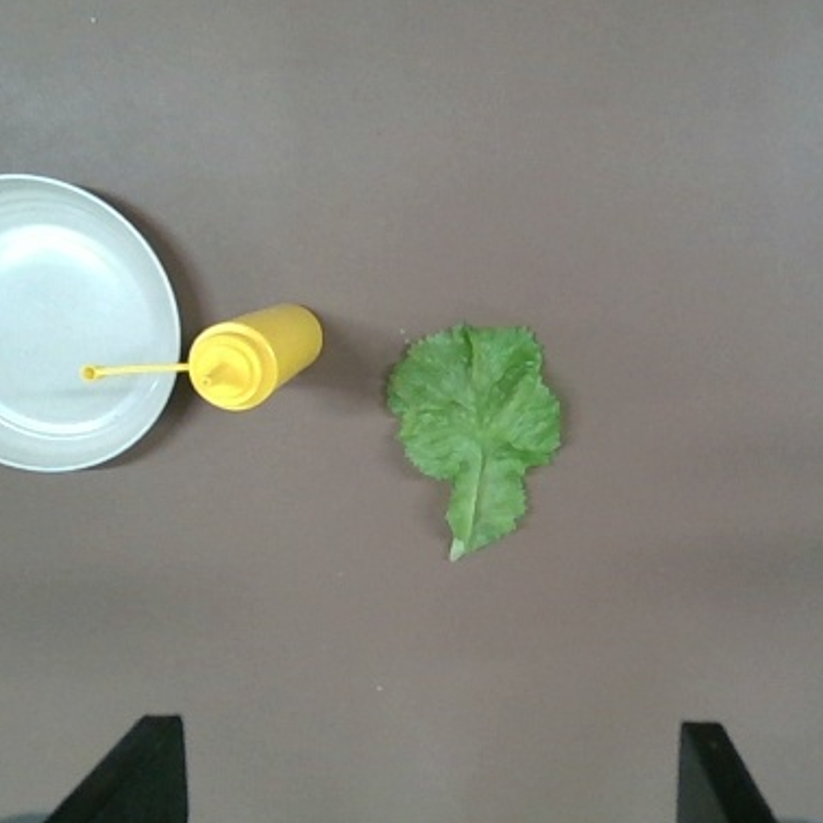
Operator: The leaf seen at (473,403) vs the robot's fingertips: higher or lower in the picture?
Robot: higher
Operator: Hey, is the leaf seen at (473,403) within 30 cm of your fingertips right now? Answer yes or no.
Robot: no
